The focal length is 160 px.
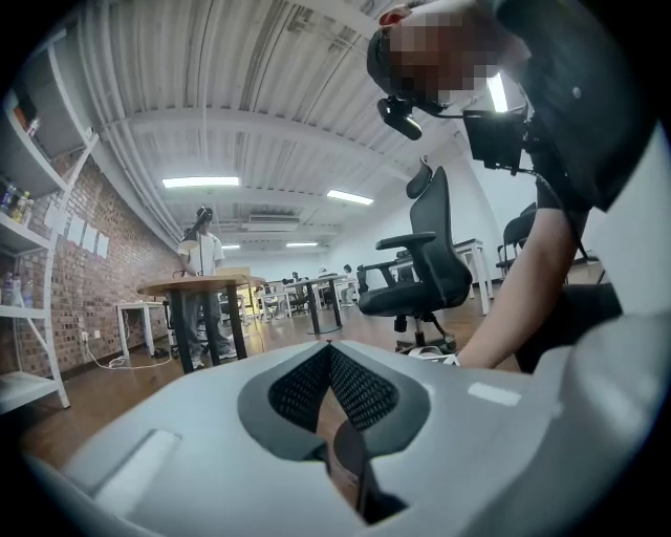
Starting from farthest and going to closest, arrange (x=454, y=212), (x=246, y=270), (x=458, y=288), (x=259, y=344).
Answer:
(x=454, y=212)
(x=259, y=344)
(x=246, y=270)
(x=458, y=288)

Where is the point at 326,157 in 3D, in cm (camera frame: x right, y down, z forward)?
(-11.0, -185.0, 237.7)

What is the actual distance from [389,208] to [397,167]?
3.280ft

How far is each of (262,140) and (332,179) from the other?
1537mm

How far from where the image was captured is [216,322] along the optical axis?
1.180m

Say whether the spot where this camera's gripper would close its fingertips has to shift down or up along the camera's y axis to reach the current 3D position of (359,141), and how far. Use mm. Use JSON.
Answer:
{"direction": "up", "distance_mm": 2019}

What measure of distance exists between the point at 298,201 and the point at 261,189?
779mm

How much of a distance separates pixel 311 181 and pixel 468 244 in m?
2.799

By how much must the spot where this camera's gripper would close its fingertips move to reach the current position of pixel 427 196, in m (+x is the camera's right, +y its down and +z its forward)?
(0.506, -0.438, 0.641)

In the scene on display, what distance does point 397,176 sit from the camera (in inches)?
107.26

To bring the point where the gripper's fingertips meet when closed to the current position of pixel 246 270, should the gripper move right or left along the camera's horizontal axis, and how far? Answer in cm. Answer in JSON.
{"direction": "left", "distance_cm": 56.1}

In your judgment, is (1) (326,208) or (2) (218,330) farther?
(1) (326,208)

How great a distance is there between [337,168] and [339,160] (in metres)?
0.178

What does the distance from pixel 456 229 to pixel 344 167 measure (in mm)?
2343

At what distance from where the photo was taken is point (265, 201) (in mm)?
2792

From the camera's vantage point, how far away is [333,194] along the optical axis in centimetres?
255.3

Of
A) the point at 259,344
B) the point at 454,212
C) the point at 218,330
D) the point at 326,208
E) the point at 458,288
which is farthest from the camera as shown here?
the point at 326,208

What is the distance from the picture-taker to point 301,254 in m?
4.580

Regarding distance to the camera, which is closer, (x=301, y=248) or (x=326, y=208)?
(x=326, y=208)

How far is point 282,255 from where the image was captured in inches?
173.35

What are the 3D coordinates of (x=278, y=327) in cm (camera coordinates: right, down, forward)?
(-99.4, 111.0, 269.4)

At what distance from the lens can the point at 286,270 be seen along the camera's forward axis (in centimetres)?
435.5

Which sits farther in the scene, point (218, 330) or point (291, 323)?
point (291, 323)

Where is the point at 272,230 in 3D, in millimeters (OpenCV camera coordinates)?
(-1568, -944, 3873)

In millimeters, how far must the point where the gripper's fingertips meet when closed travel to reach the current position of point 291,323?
3112

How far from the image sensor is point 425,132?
6.366 feet

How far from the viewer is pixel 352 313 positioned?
9.579 feet
